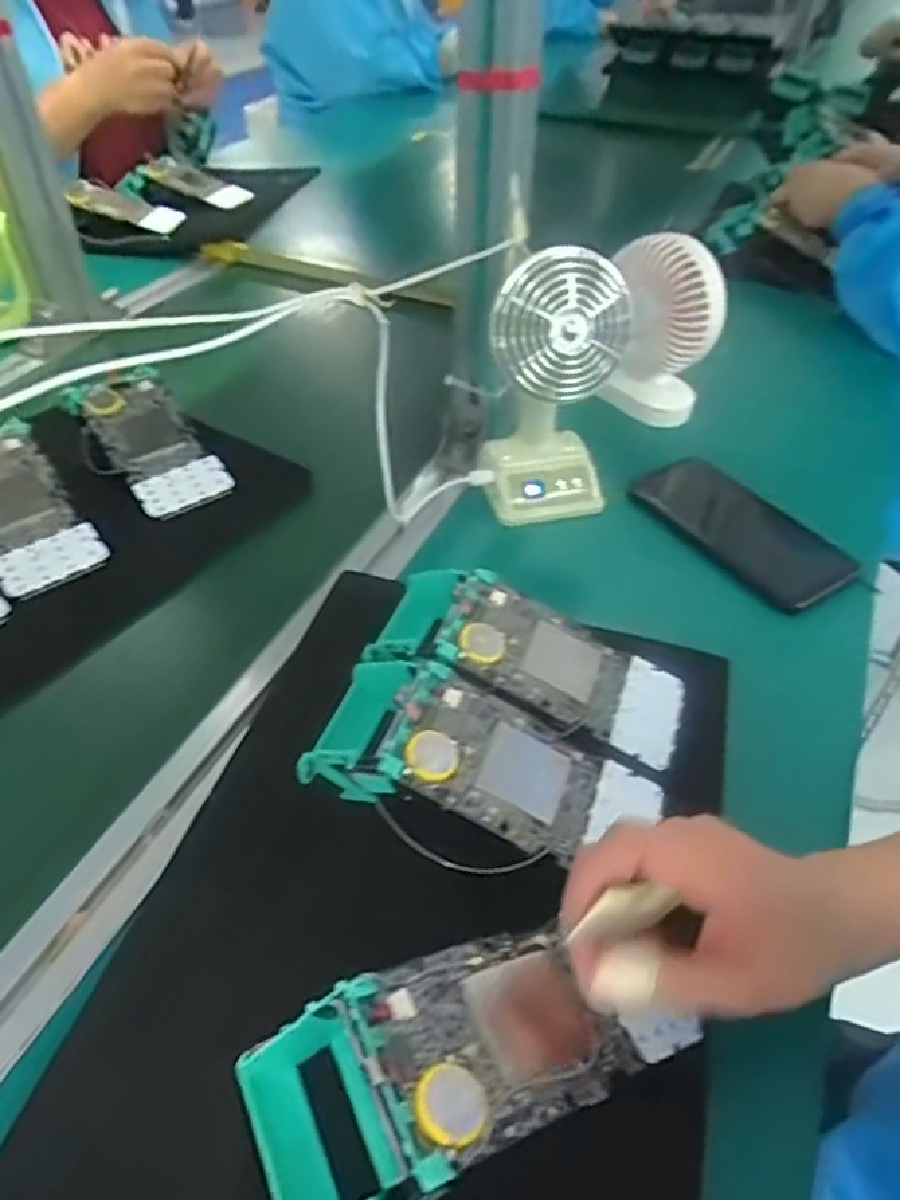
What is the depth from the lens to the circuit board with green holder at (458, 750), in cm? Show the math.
Edge pixels: (333, 713), (660, 812)
True size parallel to the image plane ≈ 16.4 cm
Size in the image = sqrt((660 - 333)^2 + (812 - 713)^2) = 342 px
Focal length ≈ 770 px
Distance = focal length * true size / size in the image = 770 * 16.4 / 342 = 36.9 cm
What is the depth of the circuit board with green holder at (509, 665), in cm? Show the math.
Edge pixels: (398, 606), (681, 715)
True size parallel to the image plane ≈ 16.8 cm
Size in the image = sqrt((681 - 398)^2 + (715 - 606)^2) = 303 px
Distance = focal length * true size / size in the image = 770 * 16.8 / 303 = 42.7 cm
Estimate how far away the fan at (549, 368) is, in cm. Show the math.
Edge pixels: (565, 245), (544, 523)
True size parallel to the image plane ≈ 19.2 cm
Size in the image = sqrt((565 - 544)^2 + (523 - 245)^2) = 279 px
Distance = focal length * true size / size in the image = 770 * 19.2 / 279 = 53.0 cm
